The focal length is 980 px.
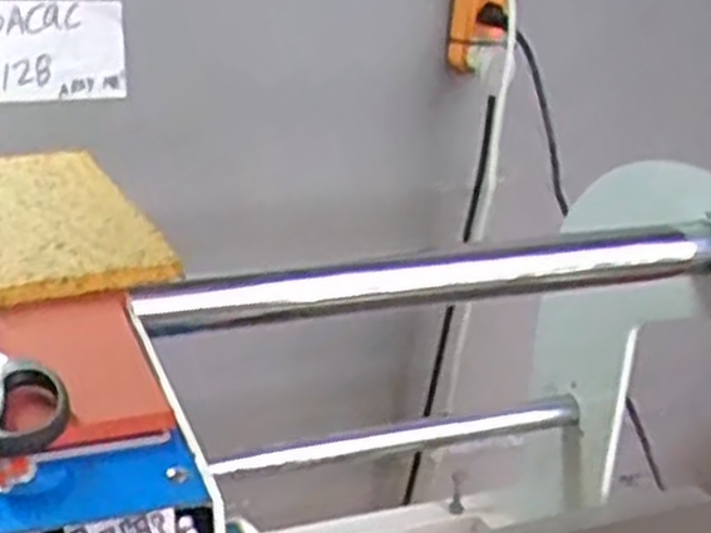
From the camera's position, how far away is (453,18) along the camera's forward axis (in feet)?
3.91

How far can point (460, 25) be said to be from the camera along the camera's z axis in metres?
1.18

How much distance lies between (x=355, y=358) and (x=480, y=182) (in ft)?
1.08

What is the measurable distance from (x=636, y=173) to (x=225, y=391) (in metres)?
0.71

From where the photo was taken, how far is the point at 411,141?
123.6 centimetres

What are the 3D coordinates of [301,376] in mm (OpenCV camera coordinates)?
(-78, 159, 1402)

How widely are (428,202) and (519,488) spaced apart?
1.227ft

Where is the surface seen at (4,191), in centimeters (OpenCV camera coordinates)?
(-23.1, -4.9, 63.4)

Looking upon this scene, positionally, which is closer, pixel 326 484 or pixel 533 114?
pixel 533 114

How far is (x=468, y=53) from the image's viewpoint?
3.858 ft

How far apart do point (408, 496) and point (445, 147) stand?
0.51 m

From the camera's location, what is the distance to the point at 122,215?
23.32 inches

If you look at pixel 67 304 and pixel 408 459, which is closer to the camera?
pixel 67 304

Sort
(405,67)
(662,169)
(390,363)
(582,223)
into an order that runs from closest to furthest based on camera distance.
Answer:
(662,169) < (582,223) < (405,67) < (390,363)

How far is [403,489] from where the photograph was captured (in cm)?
138.8

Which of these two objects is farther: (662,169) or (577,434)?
(577,434)

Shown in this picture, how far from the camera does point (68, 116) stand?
1.06m

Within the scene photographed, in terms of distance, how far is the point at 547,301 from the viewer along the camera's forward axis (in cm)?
117.5

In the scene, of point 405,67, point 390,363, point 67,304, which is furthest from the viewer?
point 390,363

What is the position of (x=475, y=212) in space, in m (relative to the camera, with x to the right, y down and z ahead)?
(0.147, -0.065, 1.205)

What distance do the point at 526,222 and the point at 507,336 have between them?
159 millimetres

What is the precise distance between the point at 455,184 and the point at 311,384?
0.38 m

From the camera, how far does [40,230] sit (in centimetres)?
56.4
